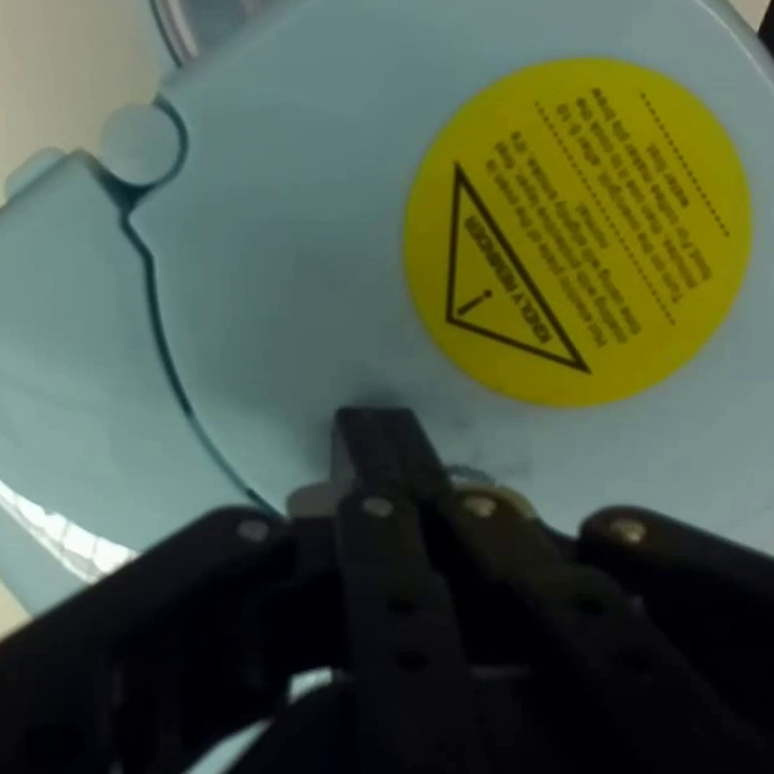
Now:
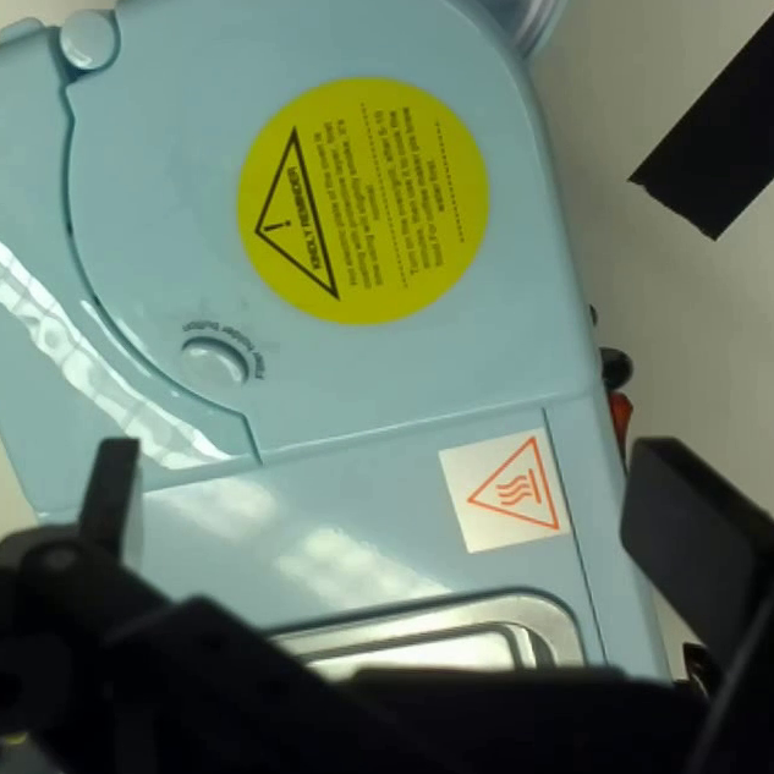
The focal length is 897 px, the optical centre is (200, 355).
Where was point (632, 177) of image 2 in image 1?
hidden
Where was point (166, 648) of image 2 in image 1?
on the gripper
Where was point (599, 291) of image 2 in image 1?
hidden
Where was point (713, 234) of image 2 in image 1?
hidden
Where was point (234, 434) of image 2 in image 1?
hidden
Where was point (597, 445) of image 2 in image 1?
out of view
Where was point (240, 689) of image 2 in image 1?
on the gripper
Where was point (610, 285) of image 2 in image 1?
hidden
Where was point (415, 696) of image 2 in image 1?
on the gripper
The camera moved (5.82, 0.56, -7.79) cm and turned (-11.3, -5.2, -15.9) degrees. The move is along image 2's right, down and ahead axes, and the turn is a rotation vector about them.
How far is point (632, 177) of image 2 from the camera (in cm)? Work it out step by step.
In image 1: hidden, so can't triangulate
Depth by eye ~ 42.2 cm
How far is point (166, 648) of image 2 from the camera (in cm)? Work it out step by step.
In image 1: it moves with the camera, so can't triangulate
Depth by eye ~ 9.1 cm
